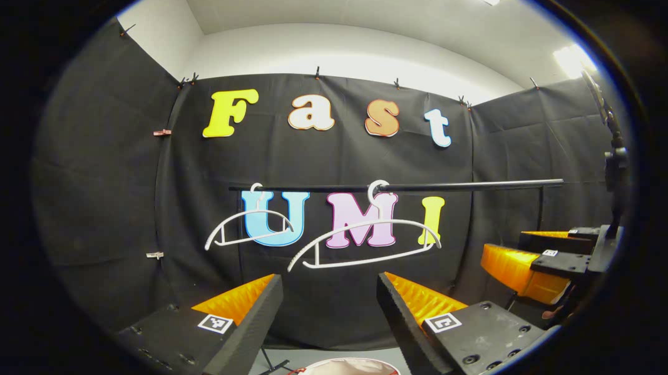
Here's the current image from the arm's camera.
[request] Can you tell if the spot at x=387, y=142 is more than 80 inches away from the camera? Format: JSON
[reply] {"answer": false}
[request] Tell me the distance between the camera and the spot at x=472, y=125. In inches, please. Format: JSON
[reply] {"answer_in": 42.0}
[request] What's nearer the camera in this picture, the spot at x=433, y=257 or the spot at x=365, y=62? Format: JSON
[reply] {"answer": "spot at x=433, y=257"}
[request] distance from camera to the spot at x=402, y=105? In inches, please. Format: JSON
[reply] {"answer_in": 40.2}
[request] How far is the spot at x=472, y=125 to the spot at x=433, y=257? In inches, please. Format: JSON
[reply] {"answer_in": 40.0}
